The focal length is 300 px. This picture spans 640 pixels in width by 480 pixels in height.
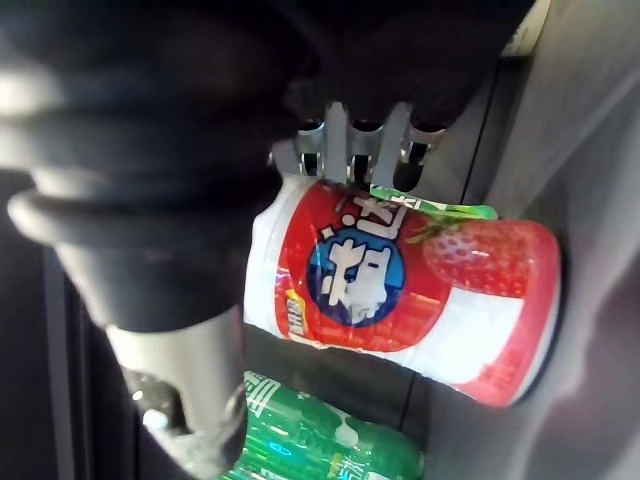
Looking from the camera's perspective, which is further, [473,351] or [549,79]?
[549,79]

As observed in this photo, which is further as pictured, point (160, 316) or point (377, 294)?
point (377, 294)

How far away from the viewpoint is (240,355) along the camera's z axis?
0.08m

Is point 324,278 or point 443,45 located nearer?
point 443,45

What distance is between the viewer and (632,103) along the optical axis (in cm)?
7.6

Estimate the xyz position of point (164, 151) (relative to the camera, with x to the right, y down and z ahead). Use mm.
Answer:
(-23, -15, 46)

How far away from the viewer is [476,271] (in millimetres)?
93

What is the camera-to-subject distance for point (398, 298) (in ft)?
0.31

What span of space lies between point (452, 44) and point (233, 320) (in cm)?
7.7

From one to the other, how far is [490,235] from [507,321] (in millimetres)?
26

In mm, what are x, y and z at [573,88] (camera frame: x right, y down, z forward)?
(107, -66, 122)

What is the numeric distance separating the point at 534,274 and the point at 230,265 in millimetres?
86

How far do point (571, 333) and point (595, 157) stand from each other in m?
0.06

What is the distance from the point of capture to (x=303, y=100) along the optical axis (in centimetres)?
6.4

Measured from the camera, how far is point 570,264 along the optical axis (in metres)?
0.09

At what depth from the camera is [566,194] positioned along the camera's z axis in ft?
0.35

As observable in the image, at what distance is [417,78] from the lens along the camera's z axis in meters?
0.07

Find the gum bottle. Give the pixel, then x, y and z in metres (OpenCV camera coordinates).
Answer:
(401, 290), at (0.028, 0.013, 0.095)
